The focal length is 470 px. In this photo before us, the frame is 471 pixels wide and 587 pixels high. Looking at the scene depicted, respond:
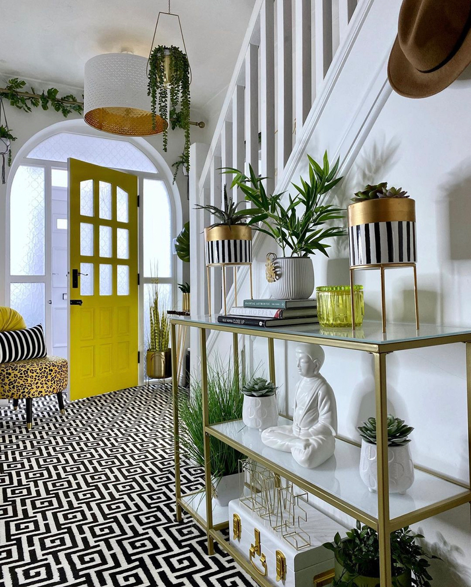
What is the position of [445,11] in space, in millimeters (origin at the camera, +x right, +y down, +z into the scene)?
(526, -708, 1168)

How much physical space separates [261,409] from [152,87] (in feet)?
7.37

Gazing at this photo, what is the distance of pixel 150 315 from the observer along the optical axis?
4.90 metres

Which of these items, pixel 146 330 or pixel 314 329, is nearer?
pixel 314 329

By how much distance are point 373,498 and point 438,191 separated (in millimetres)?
843

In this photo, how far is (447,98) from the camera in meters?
1.29

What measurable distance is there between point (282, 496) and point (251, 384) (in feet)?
1.39

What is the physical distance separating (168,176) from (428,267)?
4.12 meters

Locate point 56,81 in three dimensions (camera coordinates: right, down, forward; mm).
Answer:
(-1682, -1997, 4383)

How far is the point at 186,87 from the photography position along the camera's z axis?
9.99 ft

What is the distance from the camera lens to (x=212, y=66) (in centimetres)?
410

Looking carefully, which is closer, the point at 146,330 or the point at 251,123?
the point at 251,123

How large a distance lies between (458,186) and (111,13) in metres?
2.99

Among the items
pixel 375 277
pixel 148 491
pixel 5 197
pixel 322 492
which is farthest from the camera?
pixel 5 197

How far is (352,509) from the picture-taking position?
42.4 inches

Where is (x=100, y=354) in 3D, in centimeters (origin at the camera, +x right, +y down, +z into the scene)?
(-126, 57, 436)

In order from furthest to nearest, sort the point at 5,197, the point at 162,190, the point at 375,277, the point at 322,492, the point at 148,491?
the point at 162,190, the point at 5,197, the point at 148,491, the point at 375,277, the point at 322,492

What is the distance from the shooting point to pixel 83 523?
201 cm

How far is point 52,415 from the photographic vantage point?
3723mm

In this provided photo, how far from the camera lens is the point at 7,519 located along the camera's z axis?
6.76 feet

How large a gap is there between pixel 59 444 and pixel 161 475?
3.05 ft

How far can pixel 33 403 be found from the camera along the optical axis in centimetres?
418

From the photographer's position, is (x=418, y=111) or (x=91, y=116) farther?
(x=91, y=116)
